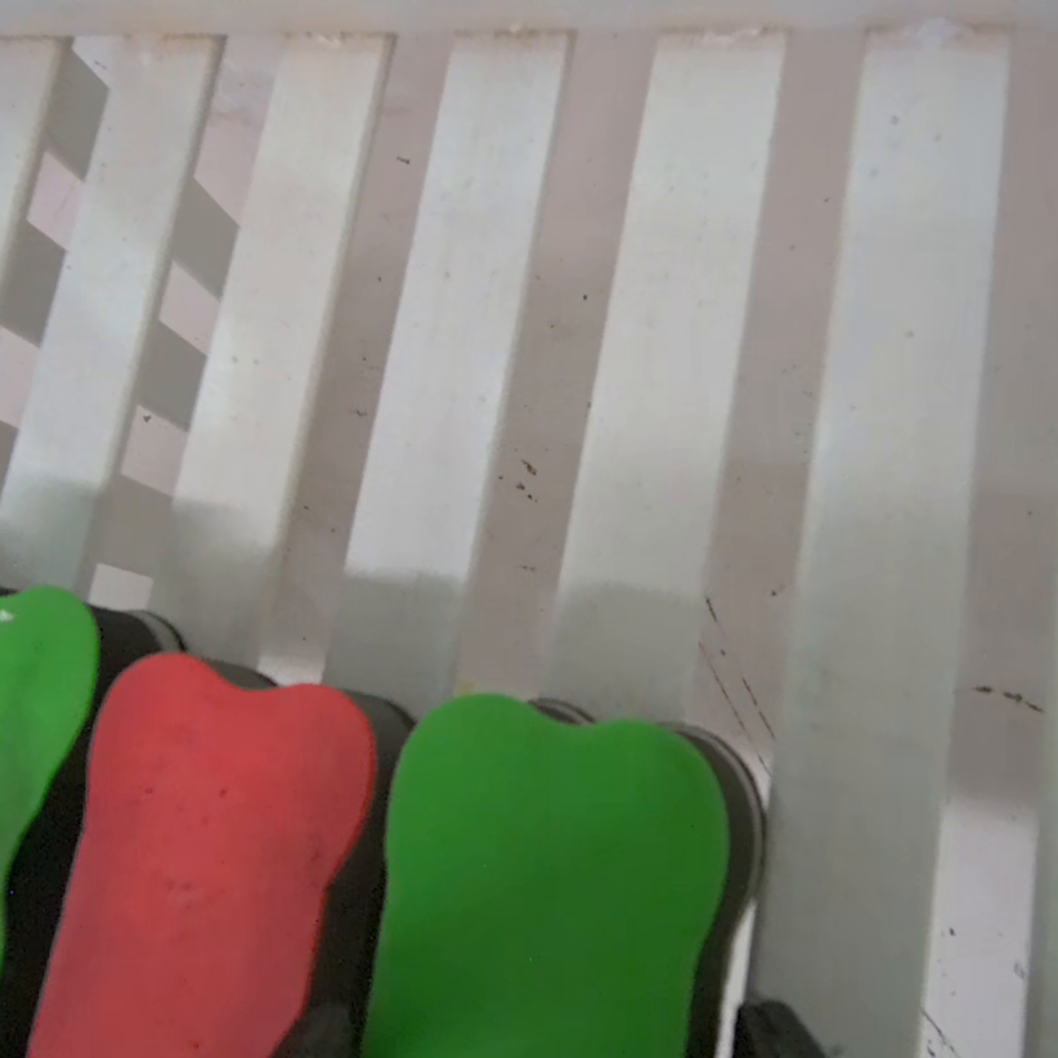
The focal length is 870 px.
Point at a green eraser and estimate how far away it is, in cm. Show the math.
Position in the image: (541, 940)
Edge pixels: (367, 1017), (718, 1055)
Apparent span = sqrt((718 - 367)^2 + (1055 - 1017)^2) = 353 px
Real span ≈ 3.6 cm
Distance = focal length * real span / apparent span = 870 * 3.6 / 353 = 8.9 cm
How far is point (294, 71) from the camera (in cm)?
14.1
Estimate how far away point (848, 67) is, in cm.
12.2
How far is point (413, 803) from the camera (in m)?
0.094
